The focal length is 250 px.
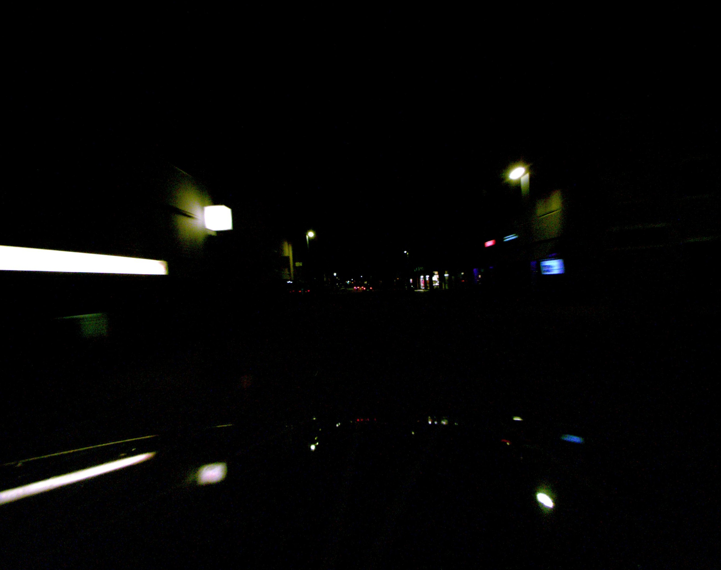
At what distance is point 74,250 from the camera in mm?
2007

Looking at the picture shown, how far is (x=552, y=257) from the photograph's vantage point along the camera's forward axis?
12.2 m

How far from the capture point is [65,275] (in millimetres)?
4837

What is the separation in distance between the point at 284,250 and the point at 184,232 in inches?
457

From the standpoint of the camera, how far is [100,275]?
5.46 metres

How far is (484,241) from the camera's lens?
1875cm

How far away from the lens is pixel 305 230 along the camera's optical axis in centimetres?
3090

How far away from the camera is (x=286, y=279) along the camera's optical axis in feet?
64.1

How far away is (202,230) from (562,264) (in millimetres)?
14900

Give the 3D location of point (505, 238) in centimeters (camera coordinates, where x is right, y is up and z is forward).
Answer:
(885, 302, 1566)

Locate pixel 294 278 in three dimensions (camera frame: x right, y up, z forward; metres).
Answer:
(-6.11, 0.82, 22.80)

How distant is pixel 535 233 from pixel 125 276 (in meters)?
16.3

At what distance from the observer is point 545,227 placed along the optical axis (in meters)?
12.3

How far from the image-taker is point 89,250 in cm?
210

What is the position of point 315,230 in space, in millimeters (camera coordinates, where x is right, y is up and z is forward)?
(-8615, 10458, 46472)
